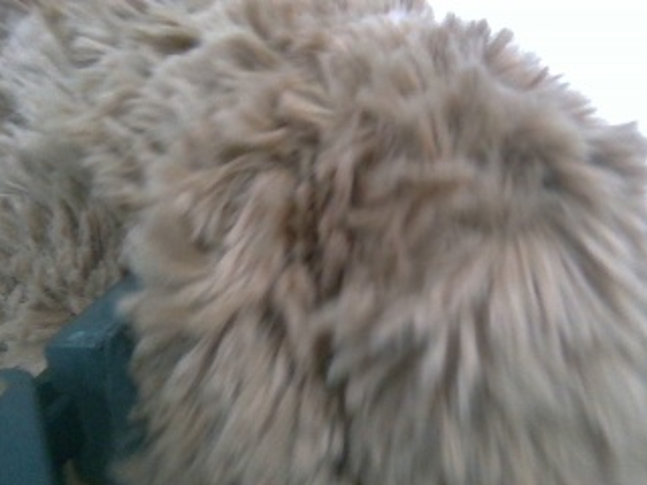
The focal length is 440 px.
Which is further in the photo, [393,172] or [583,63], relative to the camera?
[583,63]

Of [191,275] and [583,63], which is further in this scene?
[583,63]

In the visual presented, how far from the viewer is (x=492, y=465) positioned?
0.057 metres

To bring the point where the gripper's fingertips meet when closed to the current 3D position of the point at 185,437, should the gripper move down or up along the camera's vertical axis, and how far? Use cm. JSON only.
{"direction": "down", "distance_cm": 2.2}

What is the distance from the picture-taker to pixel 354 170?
67 millimetres

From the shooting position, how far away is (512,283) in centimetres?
6.0

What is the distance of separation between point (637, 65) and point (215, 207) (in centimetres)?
34.9

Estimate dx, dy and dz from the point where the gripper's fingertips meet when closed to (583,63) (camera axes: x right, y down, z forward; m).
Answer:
(0.164, -0.132, 0.181)

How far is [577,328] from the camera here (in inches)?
2.28

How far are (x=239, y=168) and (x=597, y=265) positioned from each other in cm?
5.6

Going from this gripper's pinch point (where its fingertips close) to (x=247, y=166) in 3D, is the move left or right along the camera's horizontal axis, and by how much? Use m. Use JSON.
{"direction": "left", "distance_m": 0.030}

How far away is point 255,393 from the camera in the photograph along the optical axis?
6.3 centimetres

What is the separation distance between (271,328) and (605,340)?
4.7 centimetres

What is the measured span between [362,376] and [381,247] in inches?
0.72

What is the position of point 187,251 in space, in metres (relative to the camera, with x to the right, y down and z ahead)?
(-0.021, 0.001, 0.070)

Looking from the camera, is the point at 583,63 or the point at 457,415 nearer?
the point at 457,415

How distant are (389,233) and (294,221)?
1.5 cm

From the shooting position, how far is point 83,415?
0.230ft

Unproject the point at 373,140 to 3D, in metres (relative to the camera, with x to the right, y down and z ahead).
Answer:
(0.008, -0.016, 0.067)

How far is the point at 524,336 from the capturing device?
0.191 ft

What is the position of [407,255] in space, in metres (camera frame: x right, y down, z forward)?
(0.012, 0.002, 0.063)

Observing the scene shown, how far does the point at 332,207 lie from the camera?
66 mm

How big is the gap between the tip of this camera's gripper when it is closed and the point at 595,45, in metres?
0.313

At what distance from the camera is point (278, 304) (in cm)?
6.5

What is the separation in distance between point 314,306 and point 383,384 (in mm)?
15
